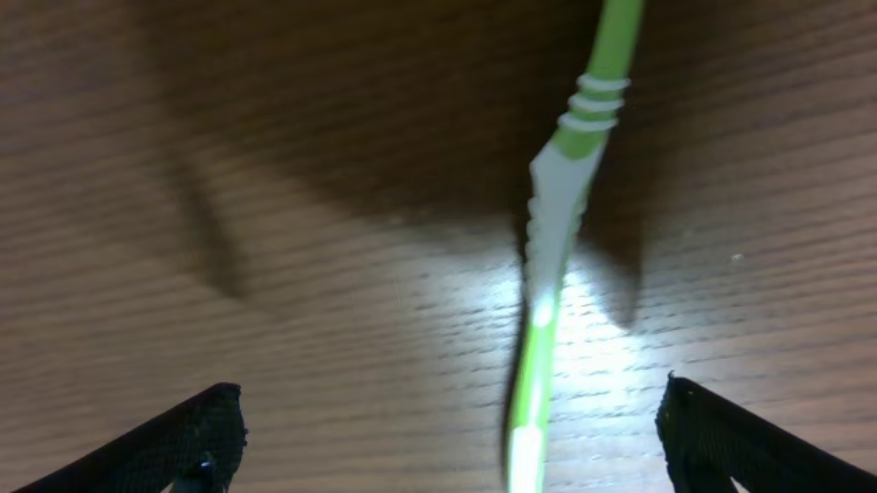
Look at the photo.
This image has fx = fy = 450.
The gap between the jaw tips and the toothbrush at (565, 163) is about 0.056 meters.
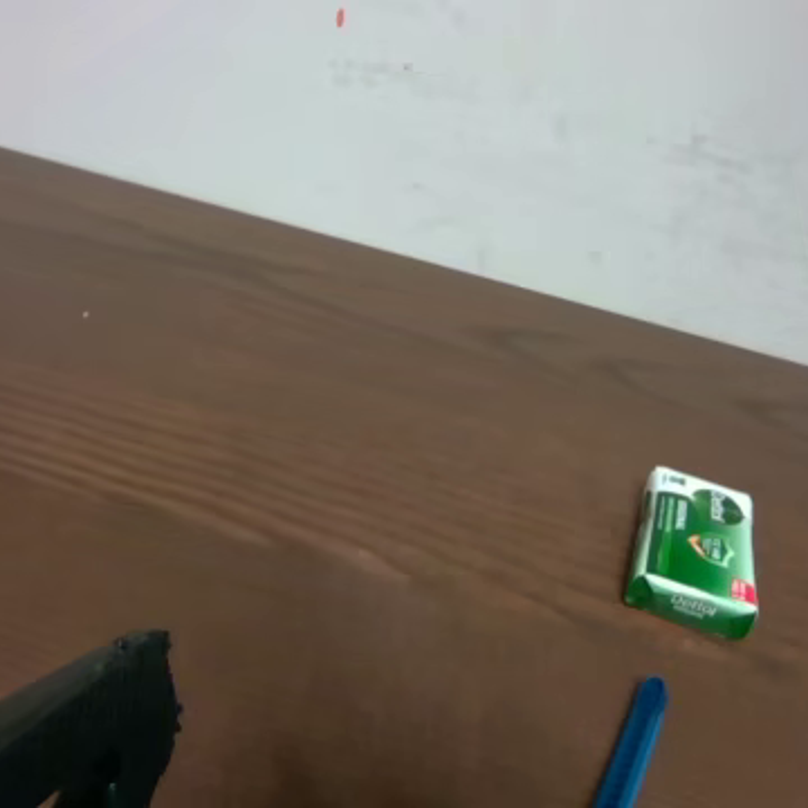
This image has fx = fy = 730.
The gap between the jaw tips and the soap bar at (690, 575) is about 0.254 meters.
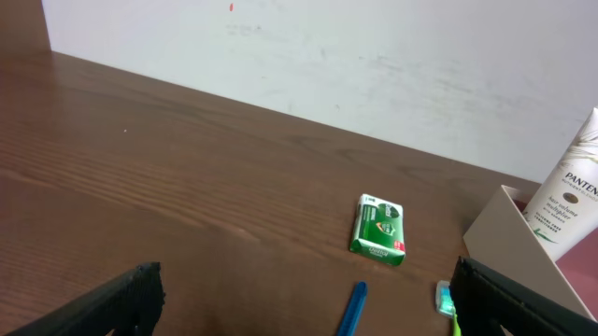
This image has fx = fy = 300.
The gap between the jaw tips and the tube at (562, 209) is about 0.324 meters.
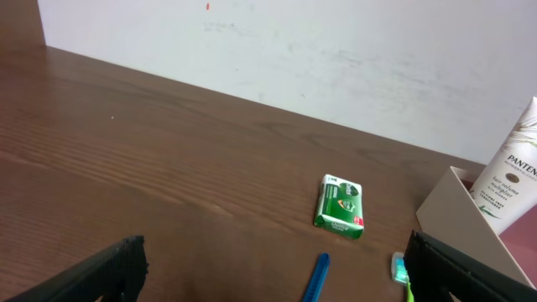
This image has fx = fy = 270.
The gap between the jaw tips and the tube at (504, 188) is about 0.324 meters.
